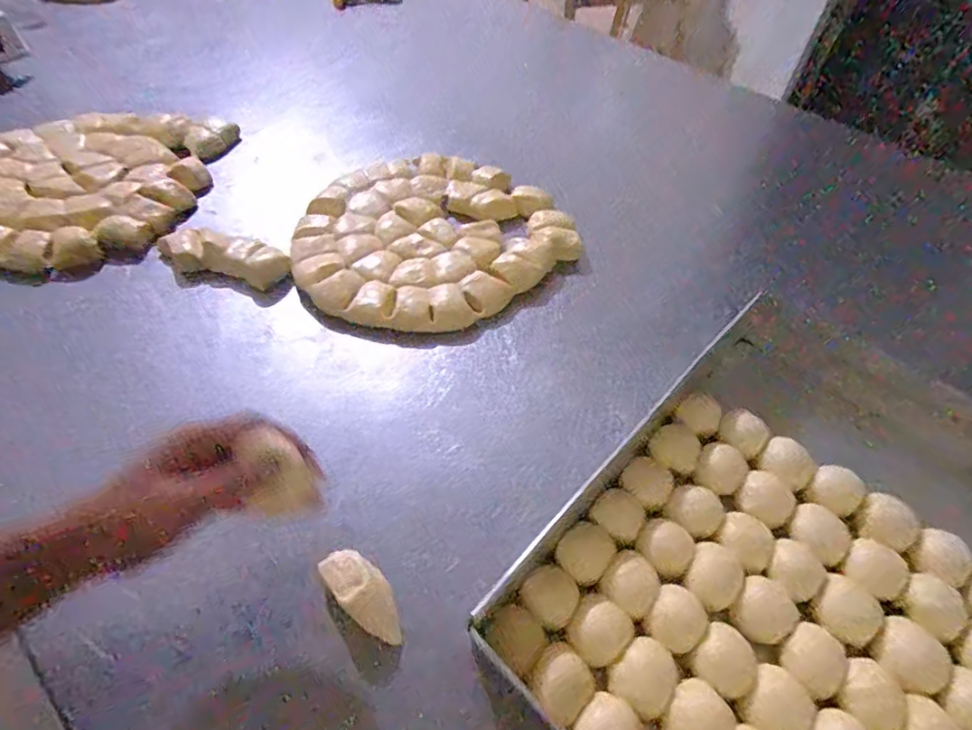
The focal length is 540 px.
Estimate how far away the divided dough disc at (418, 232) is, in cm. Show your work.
Edges: (290, 243), (582, 243)
Actual span ≈ 33.6 cm
Span in pixels = 582 - 290 = 292 px
Depth = focal length · actual span / span in pixels = 540 · 33.6 / 292 = 62.1 cm
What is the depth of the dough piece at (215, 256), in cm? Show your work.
Edges: (157, 243), (290, 272)
Actual span ≈ 14.7 cm
Span in pixels = √((290 - 157)² + (272 - 243)²) = 136 px
Depth = focal length · actual span / span in pixels = 540 · 14.7 / 136 = 58.4 cm
